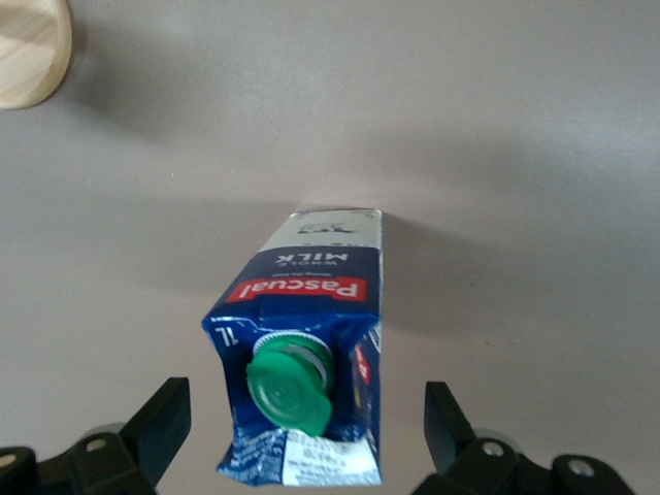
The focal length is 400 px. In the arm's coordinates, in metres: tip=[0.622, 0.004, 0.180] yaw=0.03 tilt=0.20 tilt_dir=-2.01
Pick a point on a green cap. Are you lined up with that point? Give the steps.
Green cap: pixel (290, 370)
Where the gripper would land: (308, 403)
Gap right in the image ≈ -0.001 m
Gap up in the image ≈ 0.028 m
Image right, in the arm's axes = (cos(yaw), sin(yaw)) = (cos(0.03), sin(0.03)) = (1.000, 0.030)
Image up, in the arm's axes = (-sin(yaw), cos(yaw)) = (-0.030, 1.000)
Move = gap right × image right + gap up × image up = -0.001 × (1.000, 0.030) + 0.028 × (-0.030, 1.000) = (-0.002, 0.028) m
Target = tip + move = (0.622, 0.004) + (-0.002, 0.028) = (0.620, 0.032) m
Distance to move = √((-0.002)² + 0.028²) = 0.028 m
Lined up (within 0.02 m)? 0.028 ≥ 0.02, so no
